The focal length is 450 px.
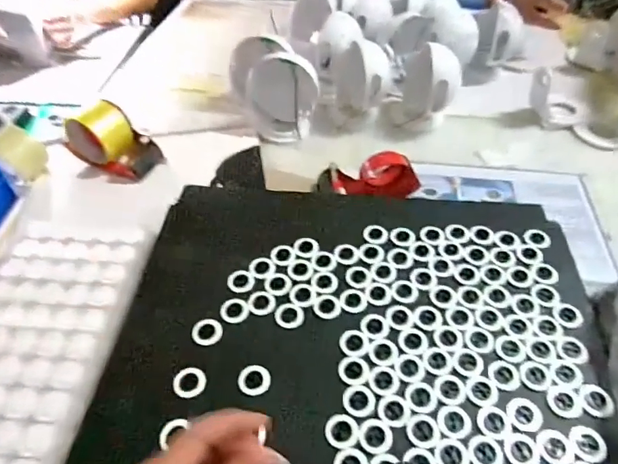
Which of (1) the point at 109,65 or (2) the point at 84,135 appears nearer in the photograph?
(2) the point at 84,135

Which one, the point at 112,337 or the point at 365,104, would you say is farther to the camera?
the point at 365,104

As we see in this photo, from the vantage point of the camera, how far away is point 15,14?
971 mm

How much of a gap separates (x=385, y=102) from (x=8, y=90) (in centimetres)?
72.8

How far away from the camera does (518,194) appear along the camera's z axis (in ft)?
2.261

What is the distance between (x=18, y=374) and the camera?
0.447 m

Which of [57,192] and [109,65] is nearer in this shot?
[57,192]

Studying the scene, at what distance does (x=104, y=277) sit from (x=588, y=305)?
0.540 metres

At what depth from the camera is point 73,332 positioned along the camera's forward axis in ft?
1.564

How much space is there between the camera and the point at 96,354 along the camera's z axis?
460 millimetres

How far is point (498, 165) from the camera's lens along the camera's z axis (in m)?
0.732

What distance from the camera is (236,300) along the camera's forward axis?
48.6 cm

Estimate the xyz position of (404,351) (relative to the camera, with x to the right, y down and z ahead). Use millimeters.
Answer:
(95, 118, 448)

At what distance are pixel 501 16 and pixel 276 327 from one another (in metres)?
0.730

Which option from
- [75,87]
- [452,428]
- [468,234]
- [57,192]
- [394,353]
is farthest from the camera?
[75,87]

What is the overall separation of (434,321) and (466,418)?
0.329 feet

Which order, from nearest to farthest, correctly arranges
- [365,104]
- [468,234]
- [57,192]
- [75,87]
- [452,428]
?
[452,428], [468,234], [57,192], [365,104], [75,87]

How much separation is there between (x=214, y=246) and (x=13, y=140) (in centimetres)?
41.0

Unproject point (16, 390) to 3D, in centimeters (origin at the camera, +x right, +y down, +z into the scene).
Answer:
(-28.3, 15.3, 43.9)

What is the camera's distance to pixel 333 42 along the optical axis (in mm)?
820

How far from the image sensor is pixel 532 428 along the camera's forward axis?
0.400 meters

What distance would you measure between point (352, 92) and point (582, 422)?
590 millimetres

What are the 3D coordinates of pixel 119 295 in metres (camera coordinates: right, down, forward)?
(-0.208, 0.070, 0.500)
